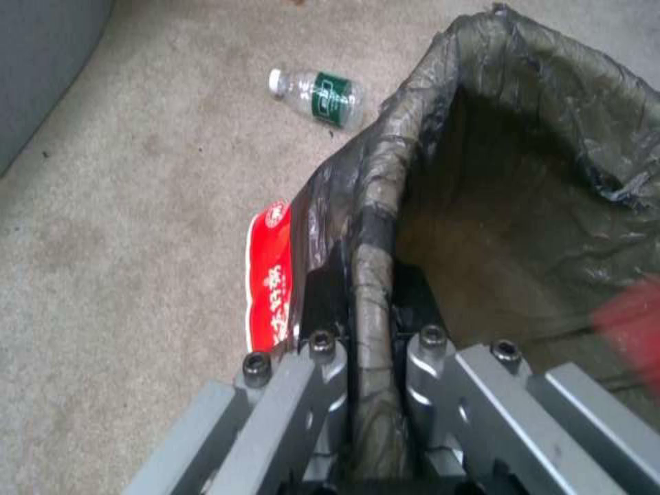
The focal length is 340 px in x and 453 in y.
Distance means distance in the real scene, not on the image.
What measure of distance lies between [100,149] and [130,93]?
0.361ft

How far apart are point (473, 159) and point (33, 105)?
0.675m

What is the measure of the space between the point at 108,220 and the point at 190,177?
12.4 cm

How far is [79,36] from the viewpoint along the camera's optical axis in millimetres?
613

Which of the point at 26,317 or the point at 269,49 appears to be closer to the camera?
the point at 26,317

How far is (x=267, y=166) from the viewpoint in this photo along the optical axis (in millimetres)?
554

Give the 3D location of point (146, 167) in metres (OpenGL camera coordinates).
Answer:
(-0.297, 0.099, -0.543)

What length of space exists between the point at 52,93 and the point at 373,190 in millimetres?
683

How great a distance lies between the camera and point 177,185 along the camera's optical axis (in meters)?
0.529

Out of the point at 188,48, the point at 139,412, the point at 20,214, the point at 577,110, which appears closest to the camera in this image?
the point at 577,110

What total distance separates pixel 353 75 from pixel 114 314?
51.4 centimetres

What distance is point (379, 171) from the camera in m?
0.136

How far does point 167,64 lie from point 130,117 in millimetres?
120

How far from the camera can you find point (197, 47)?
0.684 m

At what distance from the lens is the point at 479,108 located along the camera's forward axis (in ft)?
0.543

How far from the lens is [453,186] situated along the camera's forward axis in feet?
0.627

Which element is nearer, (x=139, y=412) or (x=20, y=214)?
(x=139, y=412)

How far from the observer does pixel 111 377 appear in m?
0.402

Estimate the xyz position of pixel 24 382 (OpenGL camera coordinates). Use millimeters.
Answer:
(-362, -118, -396)

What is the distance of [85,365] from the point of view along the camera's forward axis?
0.407m

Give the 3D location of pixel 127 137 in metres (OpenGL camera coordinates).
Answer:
(-0.344, 0.141, -0.568)

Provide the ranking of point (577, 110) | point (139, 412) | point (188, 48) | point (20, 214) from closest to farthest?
point (577, 110) < point (139, 412) < point (20, 214) < point (188, 48)
